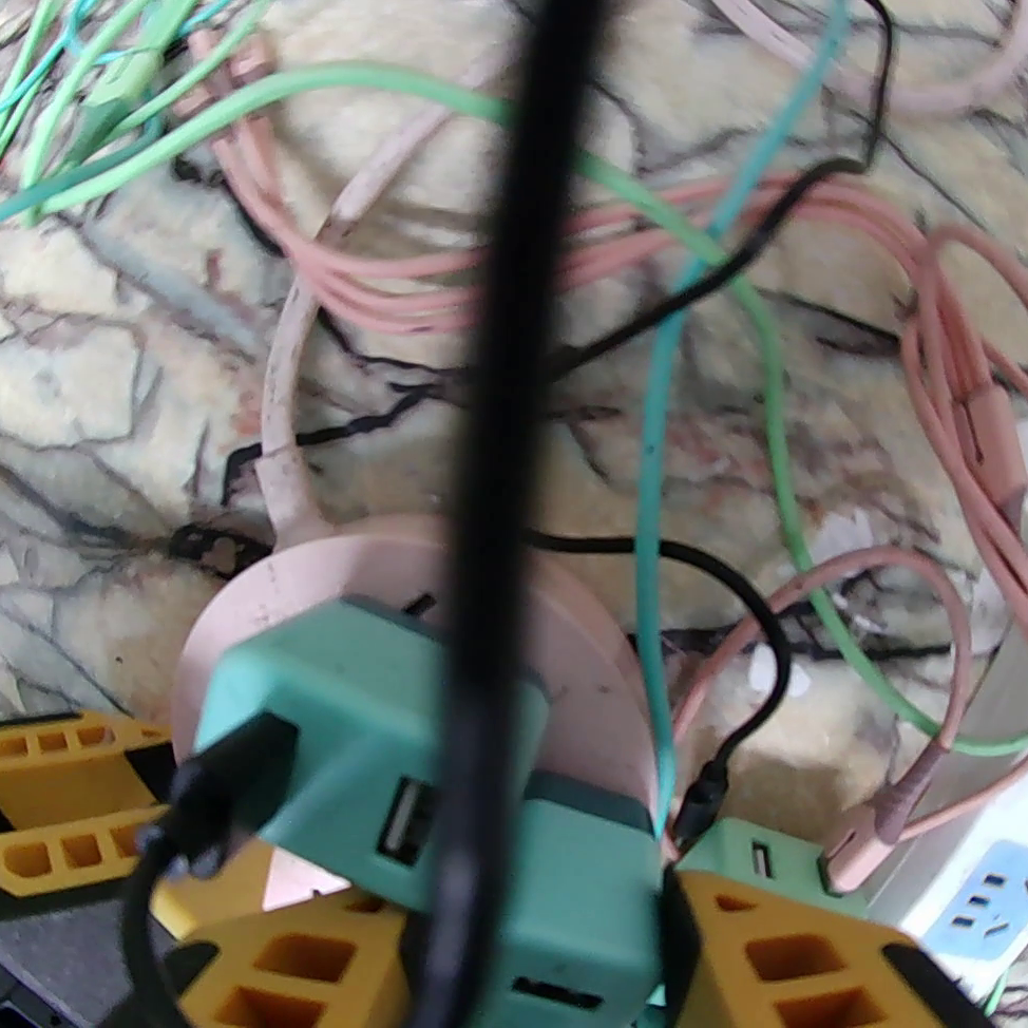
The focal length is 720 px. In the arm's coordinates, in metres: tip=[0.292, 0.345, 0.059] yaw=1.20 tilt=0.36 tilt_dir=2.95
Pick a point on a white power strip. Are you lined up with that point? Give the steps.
White power strip: pixel (974, 887)
Where the gripper would land: (569, 846)
Error right in the image ≈ 0.091 m
Error up in the image ≈ -0.044 m
Image right, in the arm's axes = (cos(yaw), sin(yaw)) = (cos(1.20), sin(1.20)) = (0.362, 0.932)
Image up, in the arm's axes = (-sin(yaw), cos(yaw)) = (-0.932, 0.362)
Move = error right * image right + error up * image up = 0.091 * (0.362, 0.932) + (-0.044) * (-0.932, 0.362) = (0.074, 0.069) m
New position = tip + move = (0.292, 0.345) + (0.074, 0.069) = (0.366, 0.414) m
Length of the move = sqrt(0.074^2 + 0.069^2) = 0.101 m
Lined up (within 0.02 m)? 0.101 >= 0.02, so no
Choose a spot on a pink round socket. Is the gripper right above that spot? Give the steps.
Pink round socket: pixel (594, 741)
Where the gripper would land: (569, 846)
Error right in the image ≈ 0.003 m
Error up in the image ≈ 0.003 m
Image right, in the arm's axes = (cos(yaw), sin(yaw)) = (cos(1.20), sin(1.20)) = (0.362, 0.932)
Image up, in the arm's axes = (-sin(yaw), cos(yaw)) = (-0.932, 0.362)
Move = error right * image right + error up * image up = 0.003 * (0.362, 0.932) + 0.003 * (-0.932, 0.362) = (-0.002, 0.004) m
New position = tip + move = (0.292, 0.345) + (-0.002, 0.004) = (0.290, 0.349) m
Length of the move = sqrt((-0.002)^2 + 0.004^2) = 0.004 m
Lined up (within 0.02 m)? 0.004 < 0.02, so yes
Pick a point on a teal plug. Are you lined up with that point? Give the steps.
Teal plug: pixel (350, 673)
Where the gripper would land: (569, 846)
Error right in the image ≈ -0.028 m
Error up in the image ≈ 0.027 m
Image right, in the arm's axes = (cos(yaw), sin(yaw)) = (cos(1.20), sin(1.20)) = (0.362, 0.932)
Image up, in the arm's axes = (-sin(yaw), cos(yaw)) = (-0.932, 0.362)
Move = error right * image right + error up * image up = -0.028 * (0.362, 0.932) + 0.027 * (-0.932, 0.362) = (-0.035, -0.016) m
New position = tip + move = (0.292, 0.345) + (-0.035, -0.016) = (0.257, 0.329) m
Length of the move = sqrt((-0.035)^2 + (-0.016)^2) = 0.038 m
Lined up (within 0.02 m)? 0.038 >= 0.02, so no
